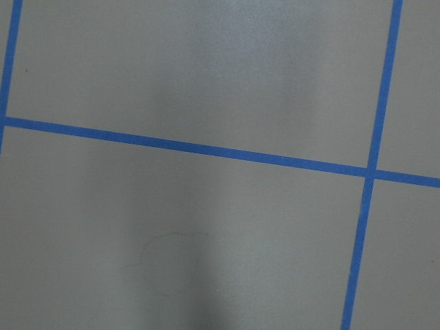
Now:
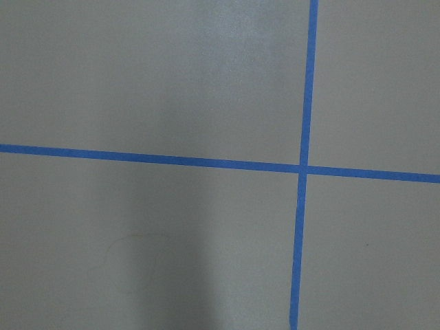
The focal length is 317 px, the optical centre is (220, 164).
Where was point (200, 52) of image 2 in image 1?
[264, 30]
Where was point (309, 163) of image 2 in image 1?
[378, 167]
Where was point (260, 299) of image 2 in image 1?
[310, 311]
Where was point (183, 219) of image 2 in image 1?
[231, 219]
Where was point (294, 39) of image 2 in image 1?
[374, 22]
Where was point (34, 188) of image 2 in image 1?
[66, 172]
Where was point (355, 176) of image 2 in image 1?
[428, 185]
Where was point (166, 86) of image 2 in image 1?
[222, 66]
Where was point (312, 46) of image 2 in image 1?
[394, 32]
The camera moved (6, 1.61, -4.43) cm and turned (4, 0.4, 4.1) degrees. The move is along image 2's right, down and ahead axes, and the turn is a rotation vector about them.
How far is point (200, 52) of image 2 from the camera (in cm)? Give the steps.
Match in image 1: (264, 30)
Lens distortion: small
Corrected for the turn = (264, 30) rotated by (-4, -0.4, -4.1) degrees = (252, 53)
Disparity in x = 252 - 200 = 52 px
Pixels from centre = 252 - 220 = 32 px
Depth = (focal length * move right - pixels from centre * move ahead) / disparity = (317 * 6 - 32 * (-4.43)) / 52 = (1902 - (-141.76)) / 52 = 2043.76 / 52 = 39.3 cm
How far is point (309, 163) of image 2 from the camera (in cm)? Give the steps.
Match in image 1: (378, 167)
Lens distortion: small
Corrected for the turn = (378, 167) rotated by (-4, -0.4, -4.1) degrees = (376, 178)
Disparity in x = 376 - 309 = 67 px
Pixels from centre = 376 - 220 = 156 px
Depth = (focal length * move right - pixels from centre * move ahead) / disparity = (317 * 6 - 156 * (-4.43)) / 67 = (1902 - (-691.08)) / 67 = 2593.08 / 67 = 38.7 cm
